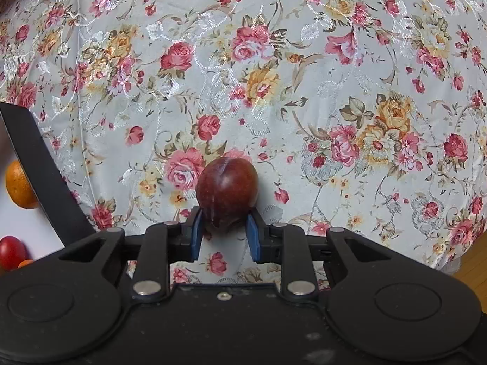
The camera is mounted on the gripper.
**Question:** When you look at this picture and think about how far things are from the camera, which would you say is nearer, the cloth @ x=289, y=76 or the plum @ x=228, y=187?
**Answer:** plum

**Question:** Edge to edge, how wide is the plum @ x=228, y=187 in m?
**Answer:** 0.032

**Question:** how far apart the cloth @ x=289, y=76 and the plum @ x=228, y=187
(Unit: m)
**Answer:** 0.084

